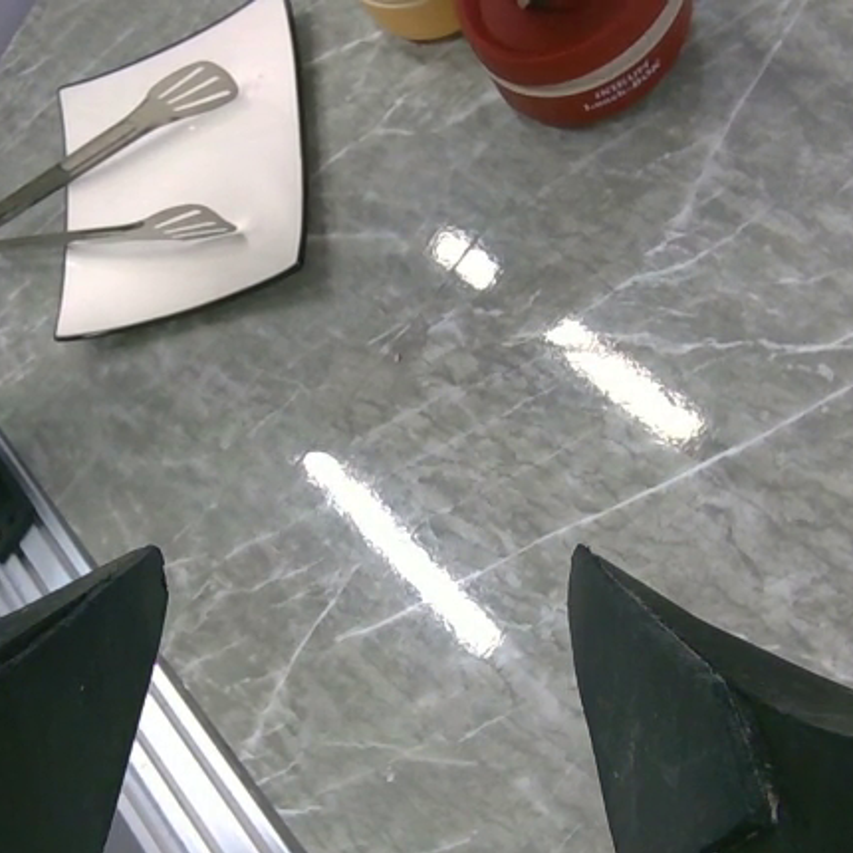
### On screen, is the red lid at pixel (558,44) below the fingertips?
No.

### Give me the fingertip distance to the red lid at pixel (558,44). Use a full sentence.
Distance from the claw tips to the red lid at pixel (558,44) is estimated at 341mm.

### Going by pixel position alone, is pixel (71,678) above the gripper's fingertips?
No.

